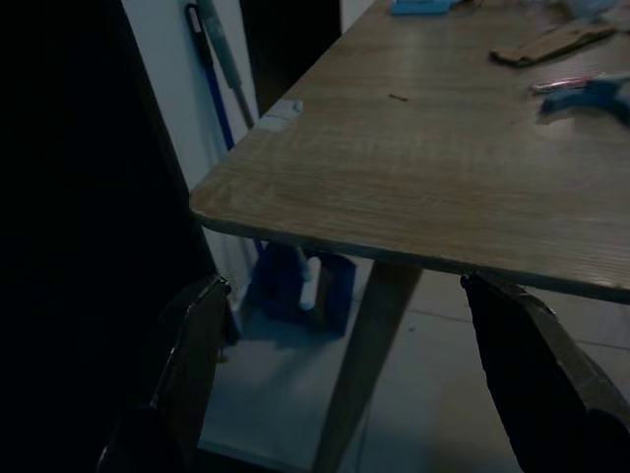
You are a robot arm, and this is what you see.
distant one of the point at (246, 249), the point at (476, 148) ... the point at (246, 249)
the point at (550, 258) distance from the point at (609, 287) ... 2.5cm
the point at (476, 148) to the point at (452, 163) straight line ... 2.7cm
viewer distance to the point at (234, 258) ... 94.2cm
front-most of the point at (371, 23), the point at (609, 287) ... the point at (609, 287)
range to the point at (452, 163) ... 25.2cm
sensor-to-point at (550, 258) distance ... 18.4cm
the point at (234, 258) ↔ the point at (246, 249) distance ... 6.2cm
